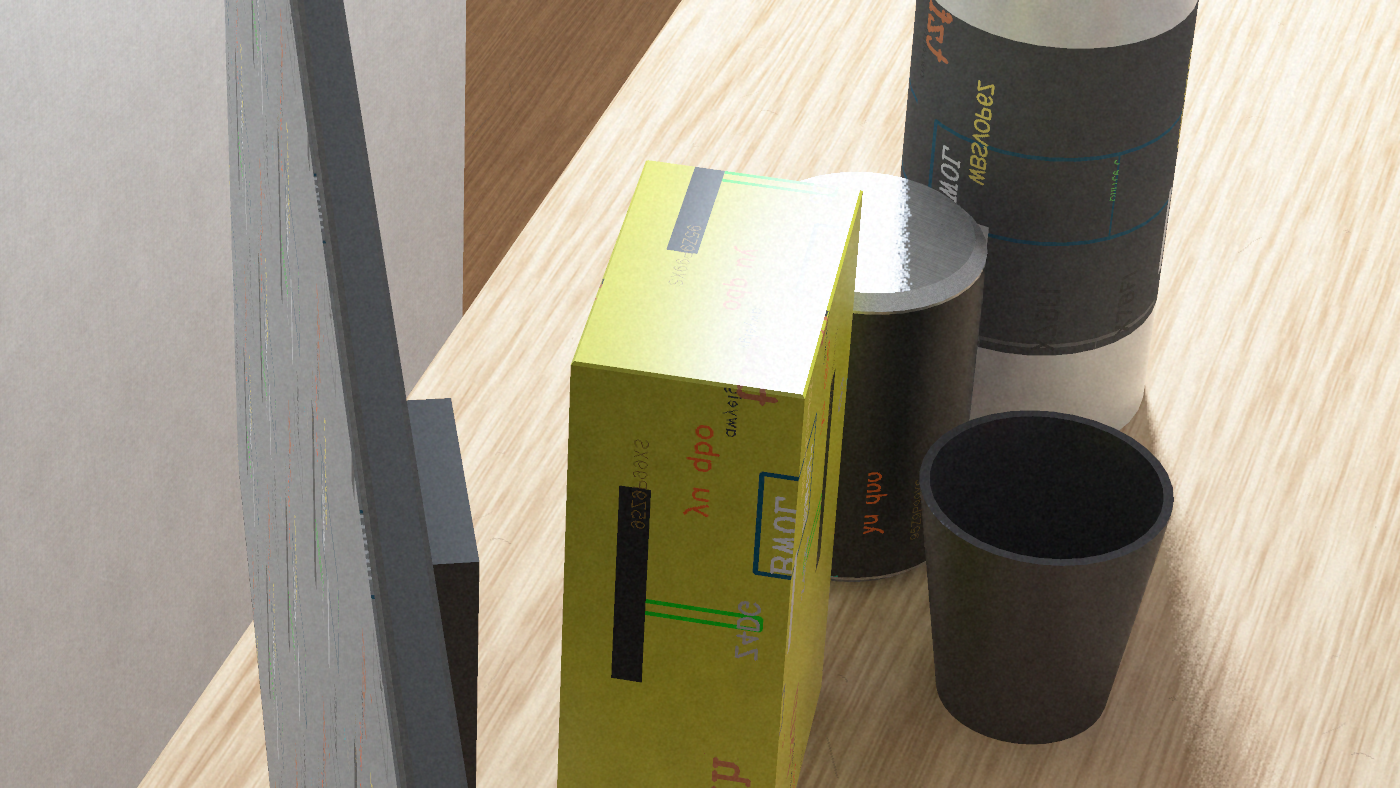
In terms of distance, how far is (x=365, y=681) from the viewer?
1.907ft

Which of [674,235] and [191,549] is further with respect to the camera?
[191,549]

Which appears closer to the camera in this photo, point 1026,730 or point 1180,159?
point 1026,730

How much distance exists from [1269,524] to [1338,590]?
37 millimetres

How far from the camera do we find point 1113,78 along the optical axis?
119.1 centimetres

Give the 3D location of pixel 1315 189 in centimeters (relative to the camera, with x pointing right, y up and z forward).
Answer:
(22.4, 7.4, 141.1)

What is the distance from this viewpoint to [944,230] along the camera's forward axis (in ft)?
3.867

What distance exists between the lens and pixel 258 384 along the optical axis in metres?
0.930

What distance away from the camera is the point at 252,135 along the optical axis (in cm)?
88.6

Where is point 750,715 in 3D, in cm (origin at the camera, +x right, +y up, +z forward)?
(1.4, -8.7, 105.2)

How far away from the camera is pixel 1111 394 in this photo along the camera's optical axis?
1.271 m

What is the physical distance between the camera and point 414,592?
0.545m

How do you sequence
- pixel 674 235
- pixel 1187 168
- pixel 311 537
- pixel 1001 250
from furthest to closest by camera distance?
1. pixel 1187 168
2. pixel 1001 250
3. pixel 674 235
4. pixel 311 537

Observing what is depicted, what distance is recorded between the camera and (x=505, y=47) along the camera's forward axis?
3044mm

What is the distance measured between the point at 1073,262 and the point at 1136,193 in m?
0.029

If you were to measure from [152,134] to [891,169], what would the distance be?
45.4cm

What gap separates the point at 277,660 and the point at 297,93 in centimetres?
25.4

